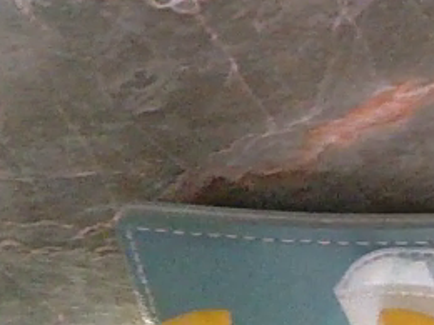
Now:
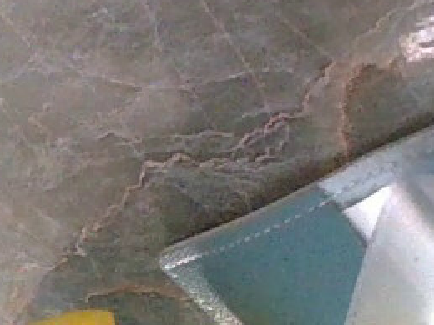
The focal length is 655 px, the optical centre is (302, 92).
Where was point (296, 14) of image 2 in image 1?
[155, 128]
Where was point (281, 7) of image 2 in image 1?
[140, 120]
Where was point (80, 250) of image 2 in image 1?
out of view
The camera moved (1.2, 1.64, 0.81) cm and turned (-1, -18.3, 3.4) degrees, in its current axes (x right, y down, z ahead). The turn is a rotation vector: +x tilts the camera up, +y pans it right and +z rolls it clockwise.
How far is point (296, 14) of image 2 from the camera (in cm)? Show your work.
Match in image 1: (155, 128)
Lens distortion: small
With the camera's turn undone = (155, 128) rotated by (1, 18.3, -3.4) degrees = (369, 118)
Shift in y = 118 − 14 = 104 px
Pixels from centre = 118 − 92 = 26 px
Depth = (focal length × move down − pixels from centre × move ahead) ÷ shift = (655 × 1.64 − 26 × 0.81) ÷ 104 = (1074.2 − 21.06) ÷ 104 = 1053.14 ÷ 104 = 10.1 cm
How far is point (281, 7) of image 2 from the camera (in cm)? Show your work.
Match in image 1: (140, 120)
Lens distortion: small
With the camera's turn undone = (140, 120) rotated by (1, 18.3, -3.4) degrees = (354, 111)
Shift in y = 111 − 7 = 104 px
Pixels from centre = 111 − 92 = 19 px
Depth = (focal length × move down − pixels from centre × move ahead) ÷ shift = (655 × 1.64 − 19 × 0.81) ÷ 104 = (1074.2 − 15.39) ÷ 104 = 1058.81 ÷ 104 = 10.2 cm
